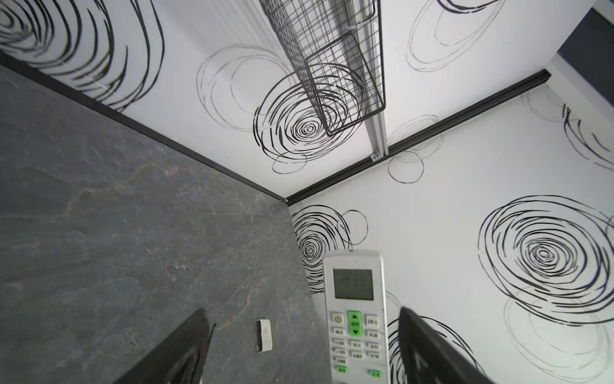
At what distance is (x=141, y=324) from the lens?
10.70 inches

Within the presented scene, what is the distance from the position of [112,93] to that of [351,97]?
18.75 inches

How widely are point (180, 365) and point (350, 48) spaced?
1.626 ft

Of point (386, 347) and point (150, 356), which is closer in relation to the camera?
point (150, 356)

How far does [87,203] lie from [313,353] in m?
0.611

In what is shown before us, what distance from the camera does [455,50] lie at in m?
0.495

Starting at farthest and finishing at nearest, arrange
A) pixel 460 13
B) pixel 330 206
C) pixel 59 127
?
pixel 330 206 > pixel 460 13 > pixel 59 127

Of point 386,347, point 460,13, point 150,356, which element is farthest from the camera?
point 460,13

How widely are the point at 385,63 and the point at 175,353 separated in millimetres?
559

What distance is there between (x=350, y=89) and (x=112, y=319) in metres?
0.564

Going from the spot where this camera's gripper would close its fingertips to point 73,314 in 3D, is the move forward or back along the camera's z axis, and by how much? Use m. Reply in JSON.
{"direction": "forward", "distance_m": 0.129}

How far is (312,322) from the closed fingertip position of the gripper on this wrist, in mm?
671

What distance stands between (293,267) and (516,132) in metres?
0.822

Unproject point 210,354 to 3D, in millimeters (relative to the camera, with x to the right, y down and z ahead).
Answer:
(-148, 234, 338)

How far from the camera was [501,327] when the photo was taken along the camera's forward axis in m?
0.587

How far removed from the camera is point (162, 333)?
0.290 meters

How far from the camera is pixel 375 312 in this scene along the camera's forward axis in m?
0.191

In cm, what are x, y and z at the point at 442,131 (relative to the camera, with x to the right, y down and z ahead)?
(49.1, -21.3, 76.1)

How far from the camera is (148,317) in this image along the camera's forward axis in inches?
11.08

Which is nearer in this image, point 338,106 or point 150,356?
point 150,356

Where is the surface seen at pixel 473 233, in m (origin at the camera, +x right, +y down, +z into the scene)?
(0.522, 0.109, 0.662)

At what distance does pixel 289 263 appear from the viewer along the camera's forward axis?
0.690 metres

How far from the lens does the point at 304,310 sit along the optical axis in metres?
0.663

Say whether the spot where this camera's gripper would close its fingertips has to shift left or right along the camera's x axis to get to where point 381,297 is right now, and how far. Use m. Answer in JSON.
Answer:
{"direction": "right", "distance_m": 0.069}

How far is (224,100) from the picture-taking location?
0.439m

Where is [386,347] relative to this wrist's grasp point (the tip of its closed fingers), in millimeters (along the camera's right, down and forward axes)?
(73, 75, 96)

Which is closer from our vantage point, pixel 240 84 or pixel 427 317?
pixel 240 84
